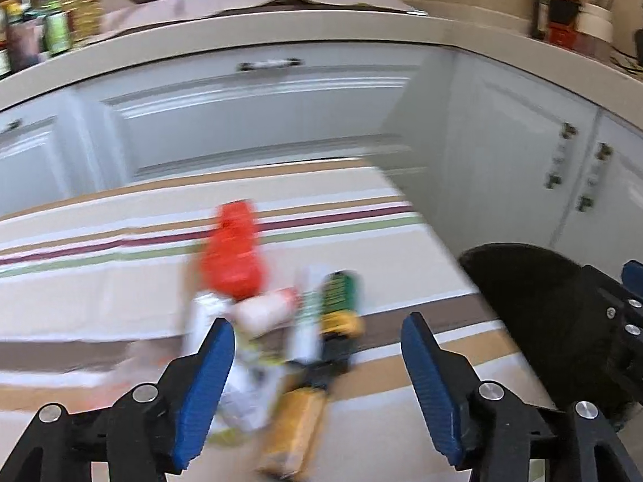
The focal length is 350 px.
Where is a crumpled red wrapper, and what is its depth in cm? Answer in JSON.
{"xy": [232, 254], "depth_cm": 23.4}
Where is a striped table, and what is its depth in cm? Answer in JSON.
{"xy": [28, 299], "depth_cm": 23.6}
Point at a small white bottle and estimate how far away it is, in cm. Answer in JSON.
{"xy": [264, 310], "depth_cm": 21.5}
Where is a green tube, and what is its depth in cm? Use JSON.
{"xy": [341, 304], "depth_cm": 21.8}
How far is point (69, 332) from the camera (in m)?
0.216
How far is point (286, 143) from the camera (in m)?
0.717
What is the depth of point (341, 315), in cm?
21.2
